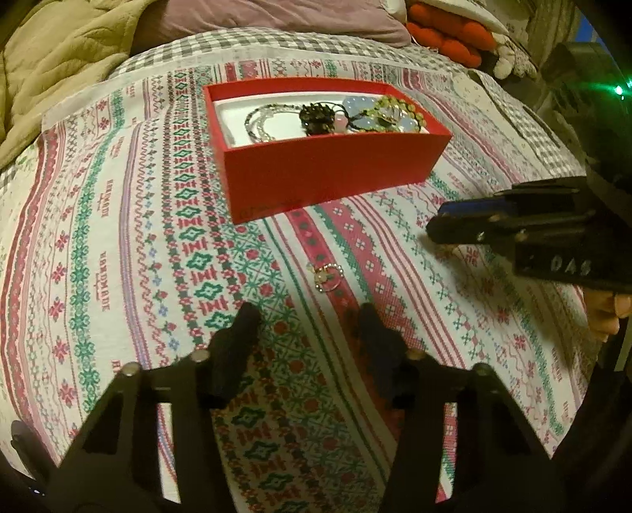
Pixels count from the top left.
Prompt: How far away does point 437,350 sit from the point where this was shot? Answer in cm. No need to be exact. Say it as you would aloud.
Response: twelve centimetres

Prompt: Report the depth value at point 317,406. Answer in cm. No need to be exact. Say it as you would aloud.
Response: ten centimetres

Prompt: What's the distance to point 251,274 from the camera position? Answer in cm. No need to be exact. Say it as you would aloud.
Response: thirteen centimetres

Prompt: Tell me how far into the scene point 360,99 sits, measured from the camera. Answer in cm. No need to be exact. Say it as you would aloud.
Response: nineteen centimetres

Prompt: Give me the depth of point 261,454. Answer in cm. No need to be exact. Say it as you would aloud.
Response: eight centimetres

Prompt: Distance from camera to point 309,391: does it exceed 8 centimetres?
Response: yes

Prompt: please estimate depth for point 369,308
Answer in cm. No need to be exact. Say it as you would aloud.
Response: eleven centimetres

